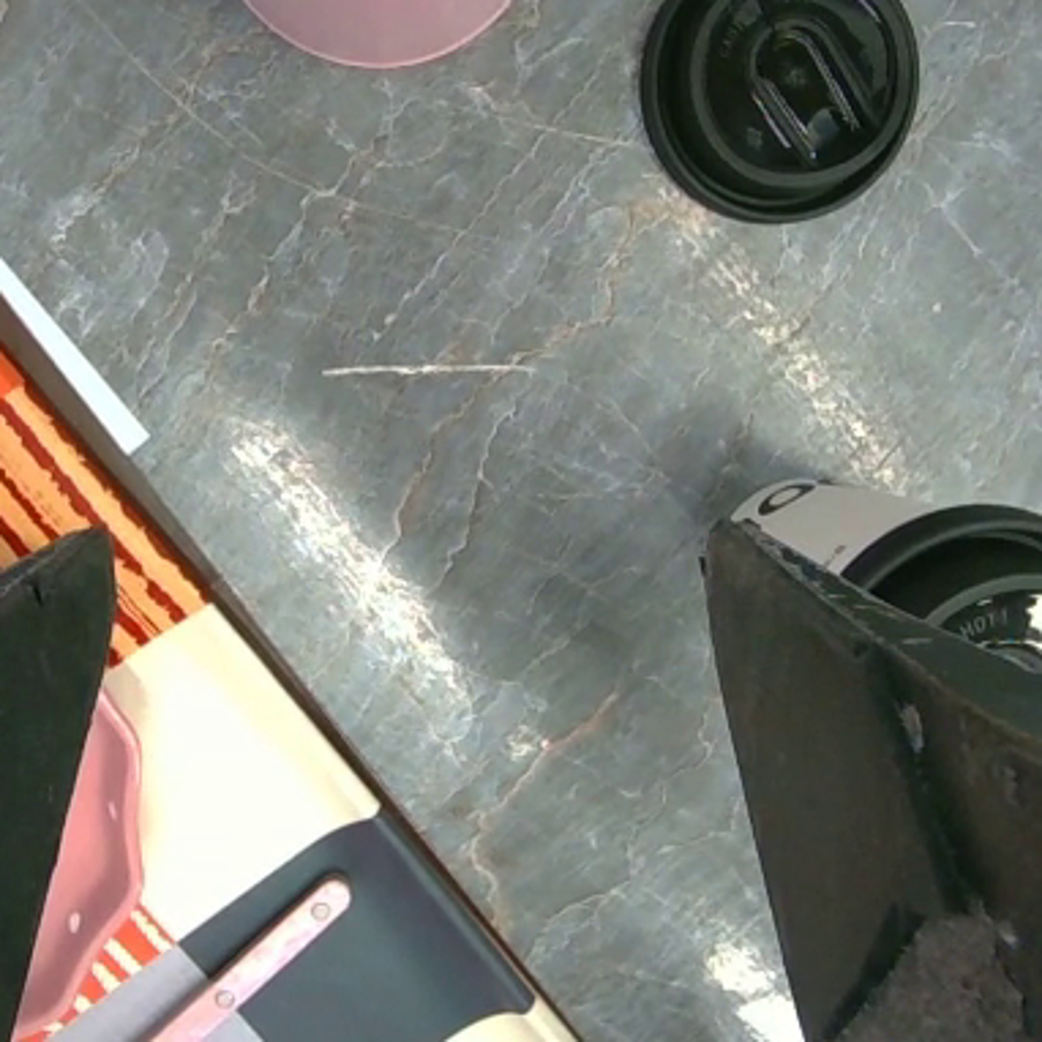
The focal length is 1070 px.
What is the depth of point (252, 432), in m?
0.353
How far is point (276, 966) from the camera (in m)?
0.371
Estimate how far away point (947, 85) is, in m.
0.350
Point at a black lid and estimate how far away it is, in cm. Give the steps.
Location: (781, 55)
Edge pixels: (642, 80), (915, 80)
Size in the image = 915 − 642 = 273 px
Actual size ≈ 8.4 cm
Distance = focal length × actual size / size in the image = 1070 × 8.4 / 273 = 32.9 cm
